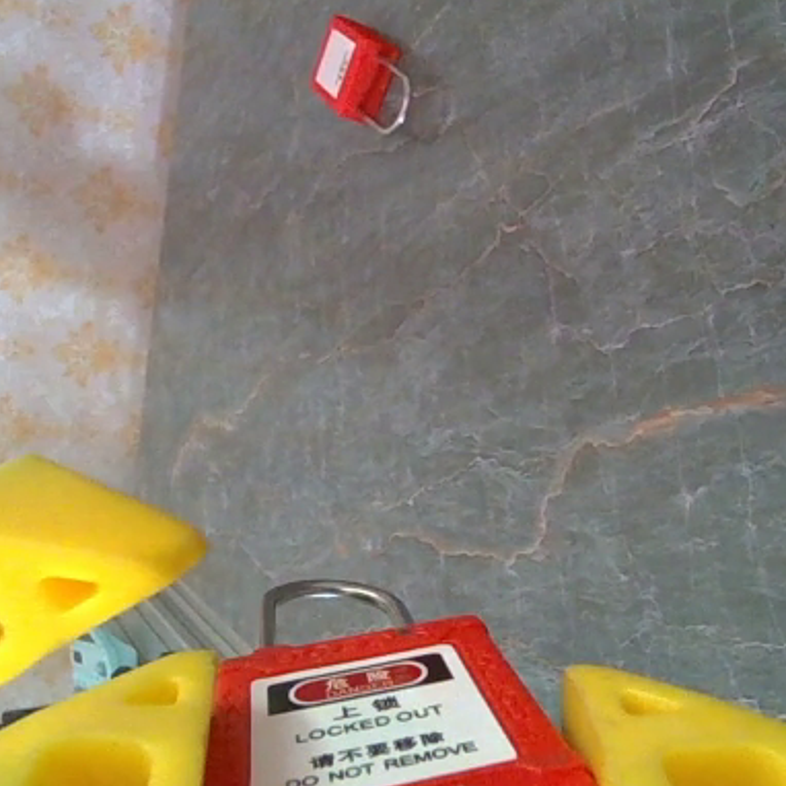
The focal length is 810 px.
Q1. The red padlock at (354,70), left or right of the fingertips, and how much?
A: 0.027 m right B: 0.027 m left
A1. B: 0.027 m left

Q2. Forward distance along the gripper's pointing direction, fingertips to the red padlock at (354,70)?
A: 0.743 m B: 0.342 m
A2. B: 0.342 m

